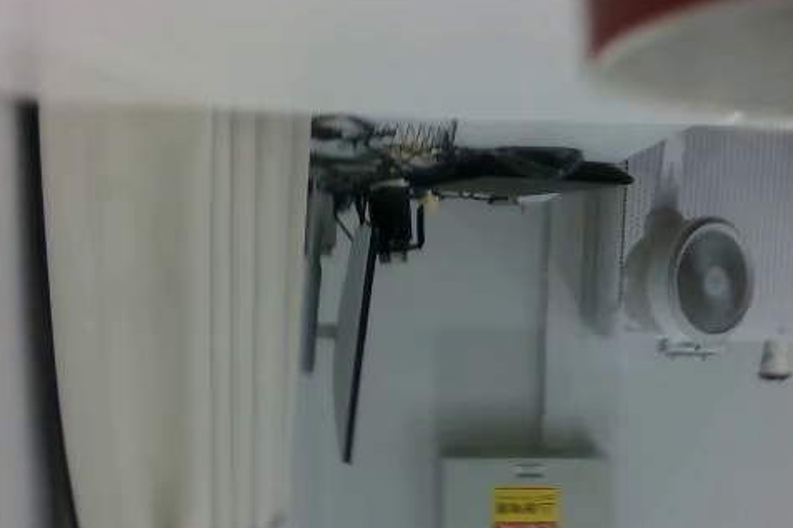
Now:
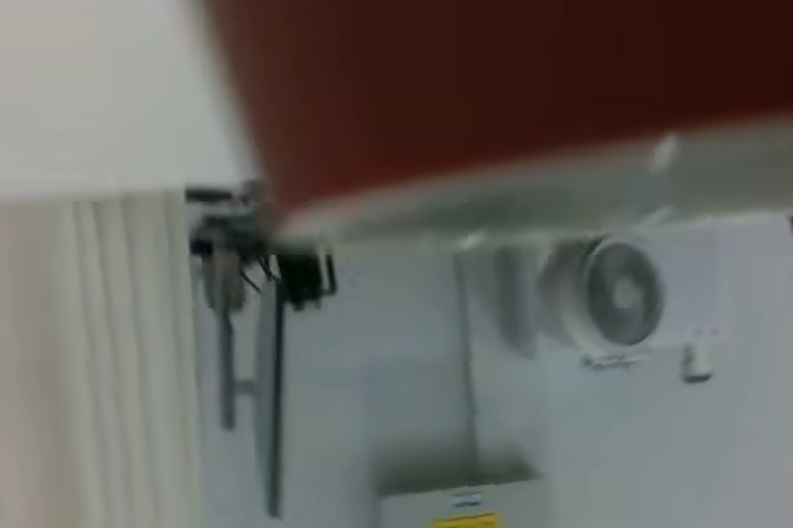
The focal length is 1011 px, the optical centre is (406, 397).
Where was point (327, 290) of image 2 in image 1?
[415, 244]
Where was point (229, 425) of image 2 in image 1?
[308, 368]
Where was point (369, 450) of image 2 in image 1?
[436, 412]
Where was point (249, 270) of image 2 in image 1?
[342, 215]
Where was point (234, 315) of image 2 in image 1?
[323, 259]
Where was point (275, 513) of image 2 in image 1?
[348, 460]
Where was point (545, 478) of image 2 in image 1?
[609, 459]
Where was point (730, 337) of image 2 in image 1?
out of view
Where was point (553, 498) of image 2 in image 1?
[616, 480]
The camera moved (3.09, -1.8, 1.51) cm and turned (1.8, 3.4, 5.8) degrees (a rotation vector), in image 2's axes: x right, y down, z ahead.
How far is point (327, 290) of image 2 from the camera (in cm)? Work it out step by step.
Same point in image 1: (415, 244)
Lens distortion: small
Without the rotation = (415, 244) rotated by (-1.8, -3.4, -5.8) degrees = (341, 279)
Parallax in x = 341 - 327 = 14 px
Pixels from centre = 341 - 406 = -65 px
Depth = (focal length * move right - pixels from centre * move ahead) / parallax = (1011 * 3.09 - (-65) * 1.51) / 14 = (3123.99 - (-98.15)) / 14 = 3222.14 / 14 = 230.2 cm
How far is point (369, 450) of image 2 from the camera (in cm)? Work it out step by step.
Same point in image 1: (436, 412)
Lens distortion: small
Without the rotation = (436, 412) rotated by (-1.8, -3.4, -5.8) degrees = (379, 444)
Parallax in x = 379 - 369 = 10 px
Pixels from centre = 379 - 406 = -27 px
Depth = (focal length * move right - pixels from centre * move ahead) / parallax = (1011 * 3.09 - (-27) * 1.51) / 10 = (3123.99 - (-40.77)) / 10 = 3164.76 / 10 = 316.5 cm
